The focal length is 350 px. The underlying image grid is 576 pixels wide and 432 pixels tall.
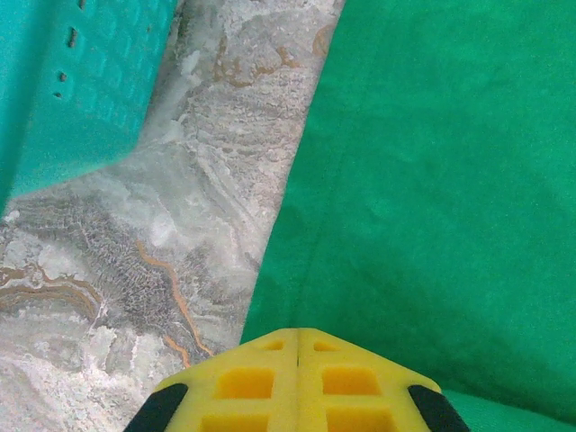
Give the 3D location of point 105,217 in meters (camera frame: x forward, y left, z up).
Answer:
(0.160, 0.085, 0.000)

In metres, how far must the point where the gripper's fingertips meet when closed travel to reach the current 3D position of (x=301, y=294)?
0.059

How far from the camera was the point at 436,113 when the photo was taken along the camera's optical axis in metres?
0.145

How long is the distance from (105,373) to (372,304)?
12.7 cm

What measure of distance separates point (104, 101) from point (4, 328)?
13.3 centimetres

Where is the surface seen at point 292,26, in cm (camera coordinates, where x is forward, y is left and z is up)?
(15.1, 0.0, 8.2)

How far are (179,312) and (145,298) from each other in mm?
17

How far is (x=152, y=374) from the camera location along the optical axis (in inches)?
6.35

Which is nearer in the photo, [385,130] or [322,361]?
[322,361]

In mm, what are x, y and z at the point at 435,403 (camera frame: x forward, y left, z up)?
(58, -24, -31)

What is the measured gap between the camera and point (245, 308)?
0.157 metres

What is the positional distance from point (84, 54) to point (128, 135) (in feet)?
0.175

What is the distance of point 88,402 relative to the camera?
16.4 centimetres

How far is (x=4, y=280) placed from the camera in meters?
0.165

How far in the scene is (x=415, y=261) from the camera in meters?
0.148

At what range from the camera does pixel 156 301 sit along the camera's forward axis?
0.524ft

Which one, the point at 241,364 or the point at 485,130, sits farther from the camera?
the point at 485,130

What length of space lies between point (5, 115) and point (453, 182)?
0.144 metres

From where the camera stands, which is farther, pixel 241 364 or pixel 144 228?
pixel 144 228

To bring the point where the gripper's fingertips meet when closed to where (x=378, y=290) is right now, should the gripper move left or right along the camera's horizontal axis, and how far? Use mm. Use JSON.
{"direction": "right", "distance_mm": 35}

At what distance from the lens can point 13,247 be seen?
0.164 m

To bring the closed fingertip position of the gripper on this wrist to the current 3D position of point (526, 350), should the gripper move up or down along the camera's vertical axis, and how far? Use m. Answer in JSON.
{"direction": "down", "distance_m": 0.021}

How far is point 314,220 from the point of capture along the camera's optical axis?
15.1cm

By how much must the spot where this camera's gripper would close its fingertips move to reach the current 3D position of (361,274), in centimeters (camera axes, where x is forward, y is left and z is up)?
(5.7, -2.8, 1.0)

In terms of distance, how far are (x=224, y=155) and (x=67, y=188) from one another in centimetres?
7.5
